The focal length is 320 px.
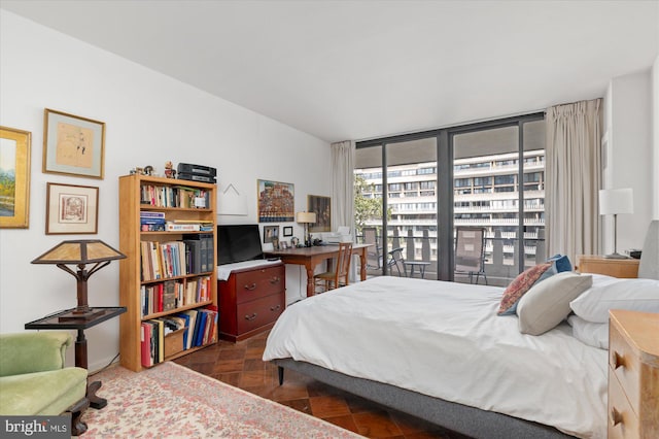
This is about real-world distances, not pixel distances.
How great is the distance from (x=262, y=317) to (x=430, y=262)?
9.34 ft

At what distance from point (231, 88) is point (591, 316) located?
3466mm

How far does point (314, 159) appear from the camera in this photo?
17.4ft

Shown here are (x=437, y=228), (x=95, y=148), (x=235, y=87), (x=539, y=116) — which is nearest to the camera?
(x=95, y=148)

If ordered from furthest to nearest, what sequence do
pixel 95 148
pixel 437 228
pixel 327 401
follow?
pixel 437 228
pixel 95 148
pixel 327 401

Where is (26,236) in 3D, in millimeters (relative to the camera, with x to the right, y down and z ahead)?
(-2086, 117, 2203)

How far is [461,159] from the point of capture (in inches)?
188

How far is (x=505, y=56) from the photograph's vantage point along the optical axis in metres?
2.74

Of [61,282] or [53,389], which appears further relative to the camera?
[61,282]

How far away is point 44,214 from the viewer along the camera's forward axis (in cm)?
230

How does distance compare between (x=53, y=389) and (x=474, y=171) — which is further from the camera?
(x=474, y=171)

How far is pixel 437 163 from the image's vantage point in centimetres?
492

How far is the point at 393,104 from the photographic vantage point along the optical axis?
12.7 feet

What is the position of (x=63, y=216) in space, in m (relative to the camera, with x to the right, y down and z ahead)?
(-1.97, -0.02, 2.38)

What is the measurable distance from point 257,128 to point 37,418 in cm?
349

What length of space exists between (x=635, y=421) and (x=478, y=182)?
14.0 feet

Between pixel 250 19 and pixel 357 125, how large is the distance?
2.63 metres

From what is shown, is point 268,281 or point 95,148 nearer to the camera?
point 95,148

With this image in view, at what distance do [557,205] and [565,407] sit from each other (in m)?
3.39

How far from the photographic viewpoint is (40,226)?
228 cm

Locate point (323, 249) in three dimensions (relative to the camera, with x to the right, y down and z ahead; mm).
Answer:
(-76, 409, 4312)

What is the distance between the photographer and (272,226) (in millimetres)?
4387

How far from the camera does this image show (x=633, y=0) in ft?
6.75
